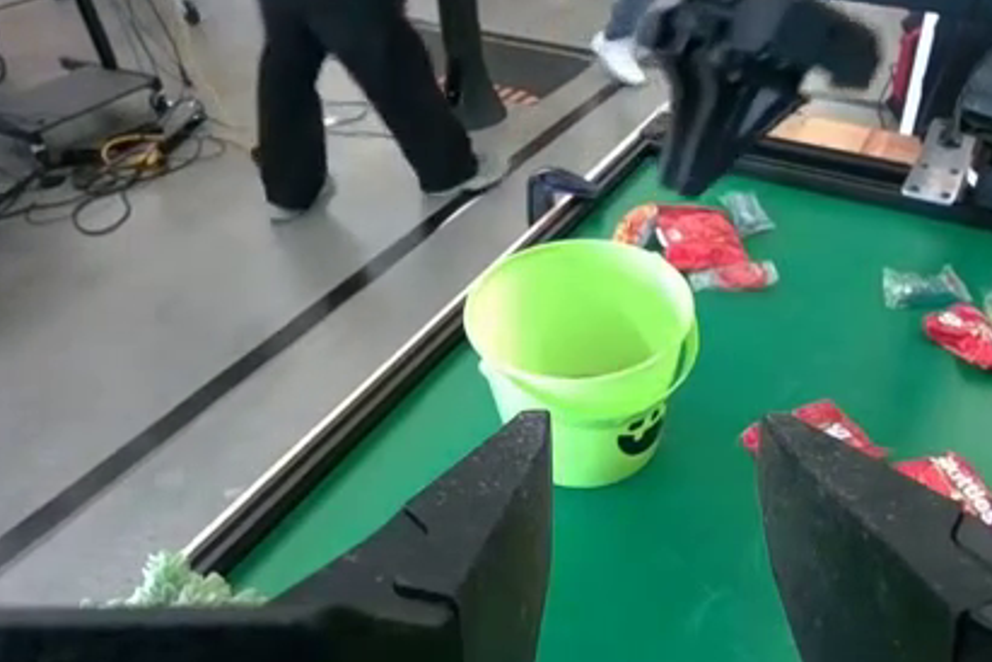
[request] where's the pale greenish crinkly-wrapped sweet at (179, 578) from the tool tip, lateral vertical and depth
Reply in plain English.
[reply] To get to the pale greenish crinkly-wrapped sweet at (179, 578): 18.6cm left, 16.8cm down and 17.9cm forward.
